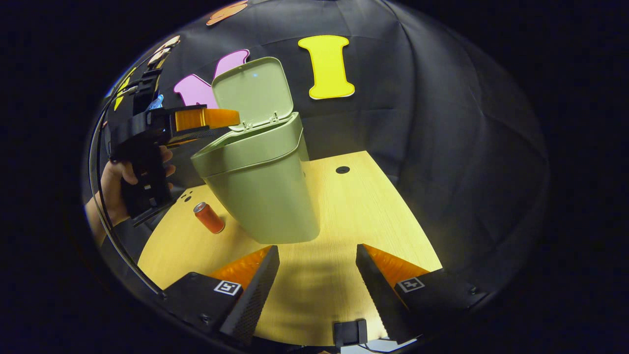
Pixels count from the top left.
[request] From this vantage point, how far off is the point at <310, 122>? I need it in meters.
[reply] I'd say 0.543 m.
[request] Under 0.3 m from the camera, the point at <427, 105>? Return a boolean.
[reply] False
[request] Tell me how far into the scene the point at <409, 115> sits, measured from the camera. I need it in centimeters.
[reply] Approximately 50.4 cm.
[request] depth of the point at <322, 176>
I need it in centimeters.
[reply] It's about 58.6 cm away.
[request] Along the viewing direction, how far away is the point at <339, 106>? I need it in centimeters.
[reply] Somewhere near 49.8 cm.
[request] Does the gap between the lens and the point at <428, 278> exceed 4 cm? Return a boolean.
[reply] True
